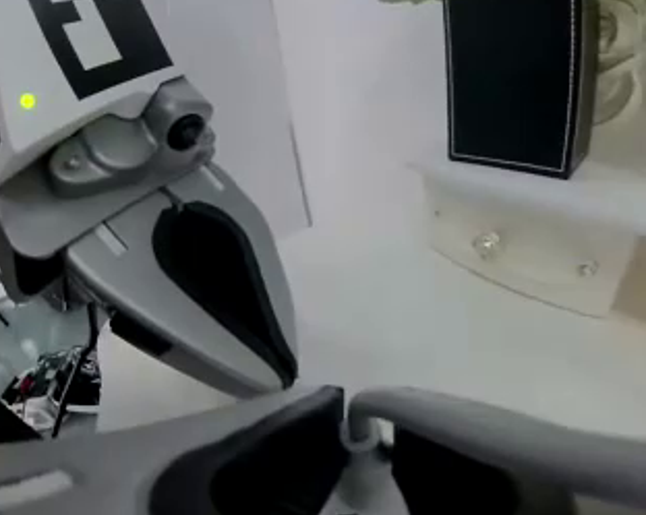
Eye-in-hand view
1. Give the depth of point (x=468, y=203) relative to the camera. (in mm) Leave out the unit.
213
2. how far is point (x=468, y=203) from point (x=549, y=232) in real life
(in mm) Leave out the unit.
63
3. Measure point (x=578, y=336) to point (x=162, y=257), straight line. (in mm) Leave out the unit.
245
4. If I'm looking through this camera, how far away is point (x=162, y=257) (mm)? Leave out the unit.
123
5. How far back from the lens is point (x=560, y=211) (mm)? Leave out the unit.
150
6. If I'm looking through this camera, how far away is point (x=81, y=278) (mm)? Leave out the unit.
98
